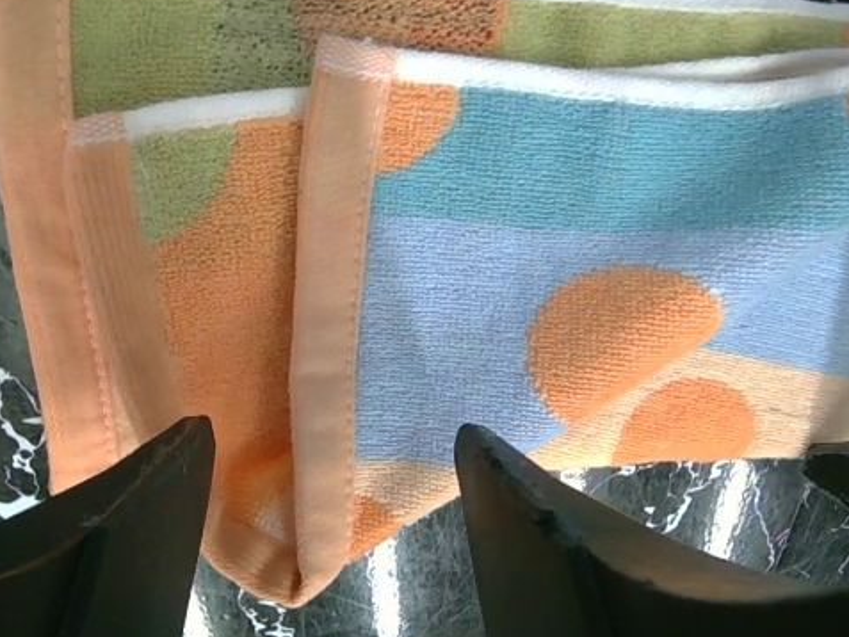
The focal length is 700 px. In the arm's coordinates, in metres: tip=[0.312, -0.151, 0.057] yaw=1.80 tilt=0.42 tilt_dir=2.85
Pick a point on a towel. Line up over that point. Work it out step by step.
Towel: at (152, 48)
Going straight down, the gripper lands at: (323, 410)
Offset right in the picture ≈ -0.030 m
Offset up in the picture ≈ 0.075 m
Picture right, in the arm's axes = (cos(yaw), sin(yaw)) = (cos(1.80), sin(1.80)) = (-0.227, 0.974)
Picture up, in the arm's axes = (-sin(yaw), cos(yaw)) = (-0.974, -0.227)
Move = offset right · picture right + offset up · picture up = -0.030 · (-0.227, 0.974) + 0.075 · (-0.974, -0.227) = (-0.066, -0.046) m
New position = tip + move = (0.312, -0.151) + (-0.066, -0.046) = (0.246, -0.197) m
Length of the move = √((-0.066)² + (-0.046)²) = 0.080 m
Lined up already (within 0.02 m)? 0.080 ≥ 0.02, so no
